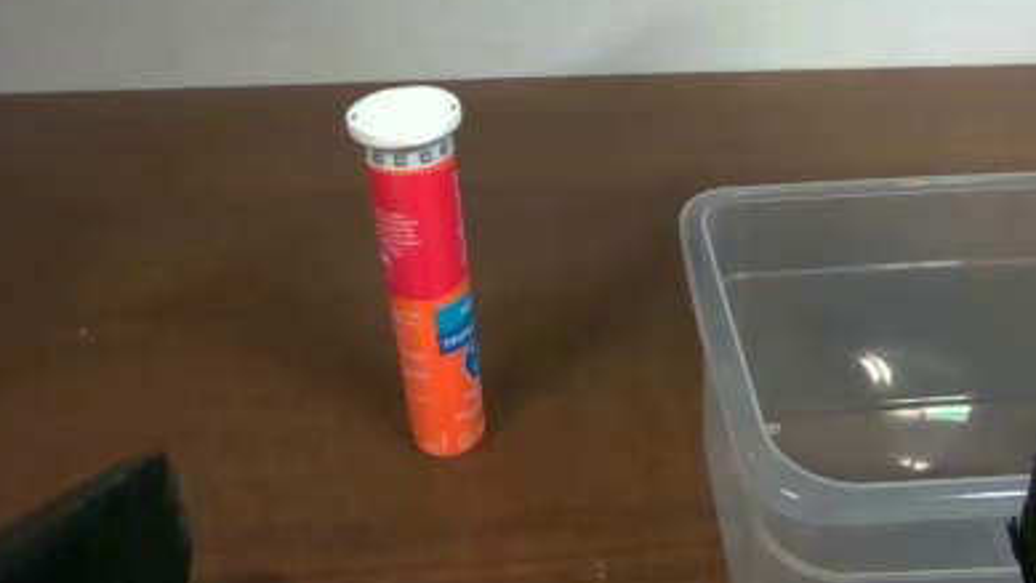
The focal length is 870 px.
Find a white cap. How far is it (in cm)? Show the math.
Pixel: (400, 118)
Edges: (347, 117), (459, 117)
Span in pixels = 459 - 347 = 112 px
Physical span ≈ 3.4 cm
Distance from the camera = focal length · physical span / span in pixels = 870 · 3.4 / 112 = 26.4 cm
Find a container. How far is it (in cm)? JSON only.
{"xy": [949, 320], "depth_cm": 32.3}
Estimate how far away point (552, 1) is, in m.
0.609
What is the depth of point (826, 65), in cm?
64.4
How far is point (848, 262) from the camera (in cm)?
30.5
